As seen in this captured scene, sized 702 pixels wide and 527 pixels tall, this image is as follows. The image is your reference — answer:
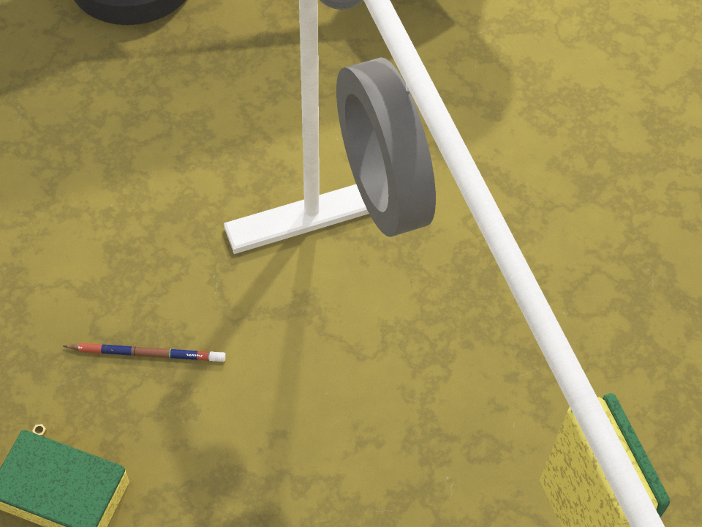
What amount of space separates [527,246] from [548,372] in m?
0.129

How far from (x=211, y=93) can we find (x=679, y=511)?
0.588 m

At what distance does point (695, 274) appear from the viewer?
111.4cm

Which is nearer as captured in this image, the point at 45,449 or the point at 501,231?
the point at 501,231

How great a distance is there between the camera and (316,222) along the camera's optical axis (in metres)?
1.122

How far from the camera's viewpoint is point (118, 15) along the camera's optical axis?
124.3 cm

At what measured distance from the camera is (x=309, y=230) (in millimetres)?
1126

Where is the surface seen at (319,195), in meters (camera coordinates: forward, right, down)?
(1.137, -0.029, -0.062)

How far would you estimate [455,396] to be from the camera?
104.6 centimetres

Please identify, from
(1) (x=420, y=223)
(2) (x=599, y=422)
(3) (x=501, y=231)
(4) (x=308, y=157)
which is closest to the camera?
(2) (x=599, y=422)

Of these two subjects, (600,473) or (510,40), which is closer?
(600,473)

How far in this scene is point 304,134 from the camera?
3.362 feet

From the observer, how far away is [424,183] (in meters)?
0.723

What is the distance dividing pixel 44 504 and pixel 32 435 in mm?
61

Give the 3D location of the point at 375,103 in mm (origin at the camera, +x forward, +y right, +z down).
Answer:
(716, 14, -93)

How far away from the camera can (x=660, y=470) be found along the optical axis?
39.91 inches

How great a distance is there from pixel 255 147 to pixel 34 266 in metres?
0.236
